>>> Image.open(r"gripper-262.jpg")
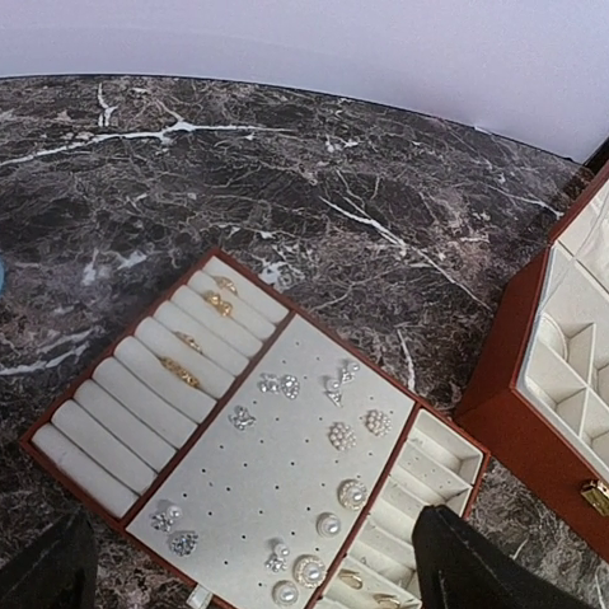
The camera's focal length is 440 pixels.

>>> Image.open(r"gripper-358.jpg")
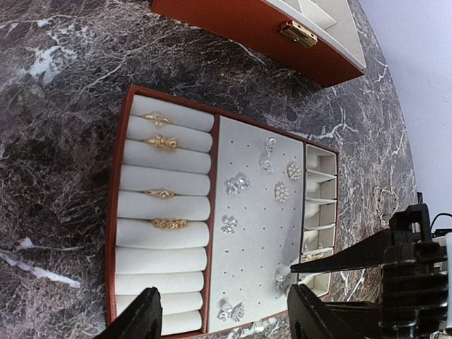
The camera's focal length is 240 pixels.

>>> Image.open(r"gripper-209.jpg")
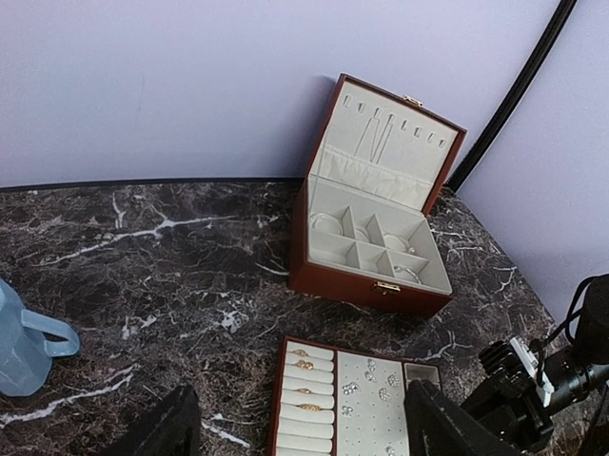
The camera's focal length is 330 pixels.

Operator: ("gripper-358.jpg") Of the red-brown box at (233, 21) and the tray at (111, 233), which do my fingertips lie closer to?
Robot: The tray.
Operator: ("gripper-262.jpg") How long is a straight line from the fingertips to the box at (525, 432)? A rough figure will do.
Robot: 215 mm.
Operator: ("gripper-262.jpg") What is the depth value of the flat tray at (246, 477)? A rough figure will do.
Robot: 193 mm.
